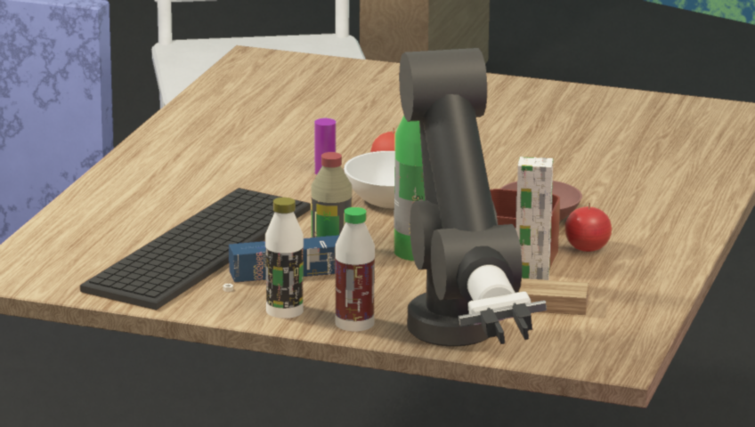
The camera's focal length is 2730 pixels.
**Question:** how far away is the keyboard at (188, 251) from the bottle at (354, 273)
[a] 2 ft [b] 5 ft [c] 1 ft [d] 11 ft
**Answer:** [c] 1 ft

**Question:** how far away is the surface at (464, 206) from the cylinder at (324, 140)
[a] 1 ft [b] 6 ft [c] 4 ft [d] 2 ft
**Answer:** [d] 2 ft

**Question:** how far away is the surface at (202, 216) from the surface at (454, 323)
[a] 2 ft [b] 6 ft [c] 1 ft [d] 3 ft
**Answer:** [a] 2 ft

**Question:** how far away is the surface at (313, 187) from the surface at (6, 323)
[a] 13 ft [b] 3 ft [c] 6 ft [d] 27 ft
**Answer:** [c] 6 ft

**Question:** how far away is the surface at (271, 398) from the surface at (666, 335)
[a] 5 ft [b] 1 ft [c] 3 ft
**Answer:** [a] 5 ft

